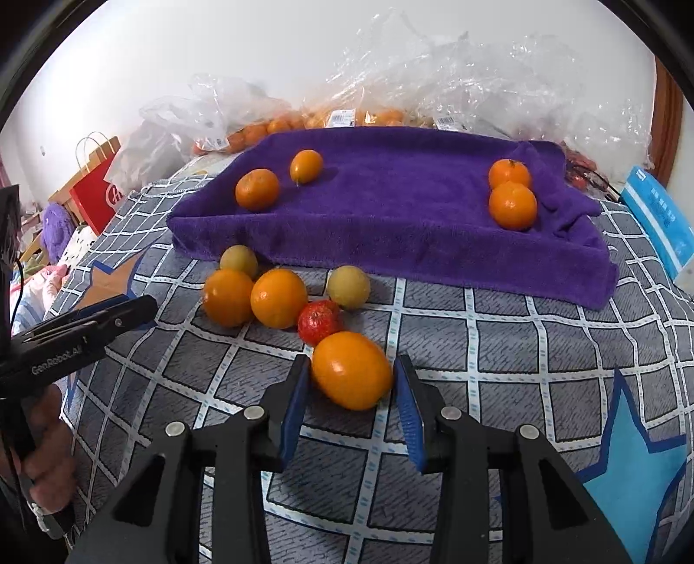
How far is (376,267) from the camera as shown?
6.22 inches

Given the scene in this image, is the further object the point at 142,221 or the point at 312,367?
the point at 142,221

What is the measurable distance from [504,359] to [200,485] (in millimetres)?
142

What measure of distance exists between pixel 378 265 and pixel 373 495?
122 mm

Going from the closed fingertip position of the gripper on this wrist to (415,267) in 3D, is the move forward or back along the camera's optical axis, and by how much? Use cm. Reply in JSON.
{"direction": "forward", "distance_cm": 2.3}

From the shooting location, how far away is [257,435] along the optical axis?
2.77 inches

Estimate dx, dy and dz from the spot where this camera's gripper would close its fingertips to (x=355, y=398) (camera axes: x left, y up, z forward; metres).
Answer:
(0.000, -0.004, -0.028)

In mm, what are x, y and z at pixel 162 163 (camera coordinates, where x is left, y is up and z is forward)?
(428, 296, 434)

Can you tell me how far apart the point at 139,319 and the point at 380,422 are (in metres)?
0.162

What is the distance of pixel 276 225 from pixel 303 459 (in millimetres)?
129

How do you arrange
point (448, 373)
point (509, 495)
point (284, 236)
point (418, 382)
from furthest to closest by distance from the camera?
point (284, 236), point (448, 373), point (418, 382), point (509, 495)

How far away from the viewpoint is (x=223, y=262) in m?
0.160

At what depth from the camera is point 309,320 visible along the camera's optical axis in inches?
4.98

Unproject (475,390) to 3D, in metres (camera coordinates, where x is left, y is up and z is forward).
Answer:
(-0.058, -0.045, 0.111)

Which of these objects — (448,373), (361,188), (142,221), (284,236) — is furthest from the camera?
(142,221)

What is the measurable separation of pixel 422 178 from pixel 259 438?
252mm

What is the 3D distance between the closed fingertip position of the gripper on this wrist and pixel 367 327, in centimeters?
2.4

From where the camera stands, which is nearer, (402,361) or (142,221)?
(402,361)

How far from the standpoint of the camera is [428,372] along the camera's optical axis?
0.121 metres

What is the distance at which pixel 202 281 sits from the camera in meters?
0.178

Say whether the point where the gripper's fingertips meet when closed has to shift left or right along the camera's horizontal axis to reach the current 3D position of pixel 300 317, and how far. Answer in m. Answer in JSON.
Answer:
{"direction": "left", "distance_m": 0.027}

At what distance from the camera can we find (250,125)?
34.7cm

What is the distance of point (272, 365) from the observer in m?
0.129

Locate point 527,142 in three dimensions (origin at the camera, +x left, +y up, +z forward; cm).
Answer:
(-21.3, 18.6, 23.3)

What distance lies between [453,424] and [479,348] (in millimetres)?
65

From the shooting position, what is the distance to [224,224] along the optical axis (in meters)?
0.163

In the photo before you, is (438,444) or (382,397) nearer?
(438,444)
